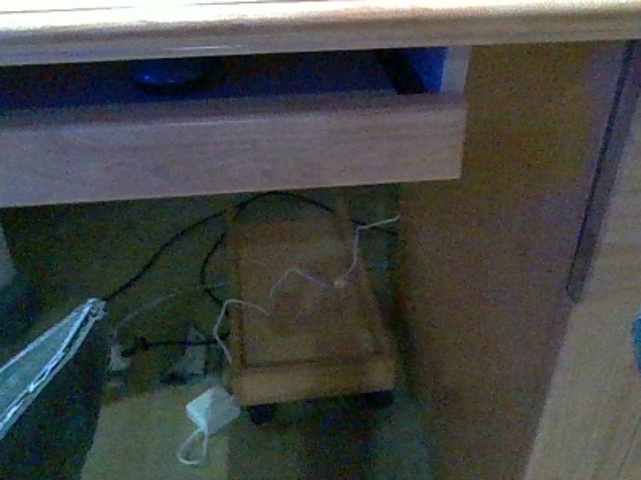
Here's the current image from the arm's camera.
Quick one: lateral offset from the jaws to the shallow tray located at (x=123, y=150), in centimetres?

11.3 cm to the left

Estimate the distance between the camera and the shallow tray located at (x=123, y=150). In centimetres, please.

34.8 cm

Is the mouse located at (x=166, y=78) still farther away than 11 cm along the line the tool tip is pointing?

yes

left or right of the jaws: the mouse located at (x=166, y=78)

left

